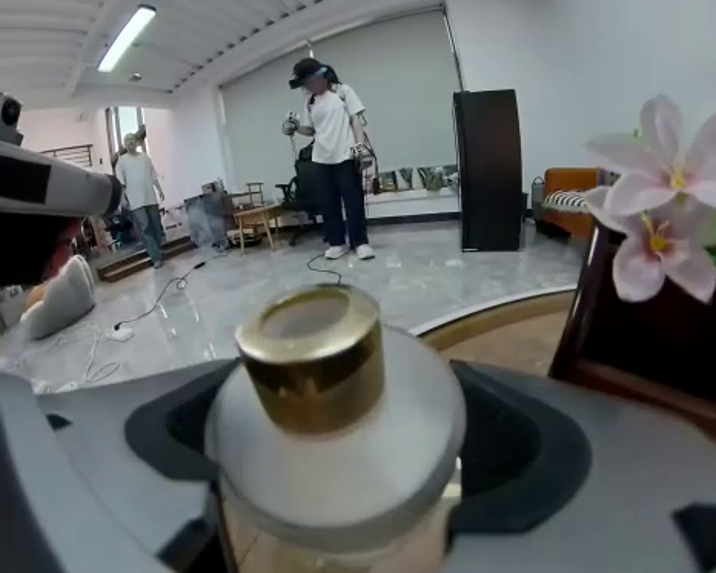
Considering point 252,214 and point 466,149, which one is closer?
point 466,149

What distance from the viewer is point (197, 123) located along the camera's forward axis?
290.6 centimetres

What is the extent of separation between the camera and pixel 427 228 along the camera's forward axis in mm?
2447

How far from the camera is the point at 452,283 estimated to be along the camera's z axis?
4.111 feet

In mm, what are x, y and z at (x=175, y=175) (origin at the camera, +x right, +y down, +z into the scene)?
(-3682, -2133, 3546)

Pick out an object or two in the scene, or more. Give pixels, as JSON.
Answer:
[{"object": "jar", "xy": [335, 380]}]

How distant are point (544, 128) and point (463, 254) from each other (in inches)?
74.93

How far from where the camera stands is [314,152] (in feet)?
5.116

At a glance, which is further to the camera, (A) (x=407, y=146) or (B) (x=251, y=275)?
(A) (x=407, y=146)

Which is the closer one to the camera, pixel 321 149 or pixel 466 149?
pixel 466 149

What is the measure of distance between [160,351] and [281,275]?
0.969m

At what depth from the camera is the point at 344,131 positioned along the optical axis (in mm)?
1418

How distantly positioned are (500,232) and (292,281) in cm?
149.3

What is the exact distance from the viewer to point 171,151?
331.7 cm

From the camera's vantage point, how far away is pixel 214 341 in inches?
40.00

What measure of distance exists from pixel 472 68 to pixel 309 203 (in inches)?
95.35

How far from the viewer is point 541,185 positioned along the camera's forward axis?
1.634 m

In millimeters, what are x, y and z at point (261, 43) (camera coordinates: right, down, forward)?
(-1310, -3355, 2029)
